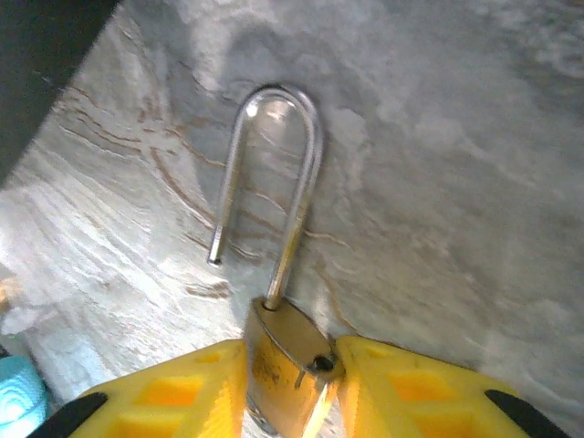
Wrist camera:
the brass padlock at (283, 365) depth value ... 8.3 centimeters
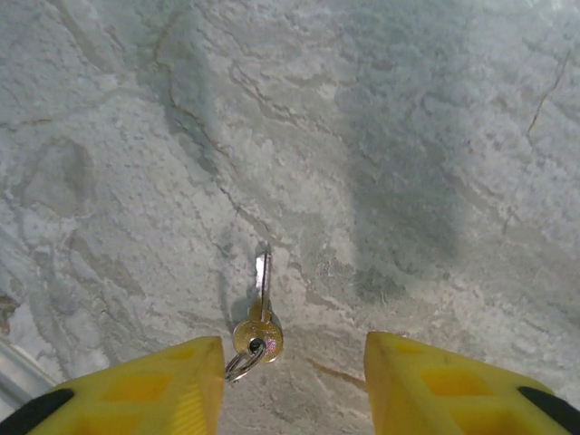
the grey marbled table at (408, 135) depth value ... 9.7 centimeters
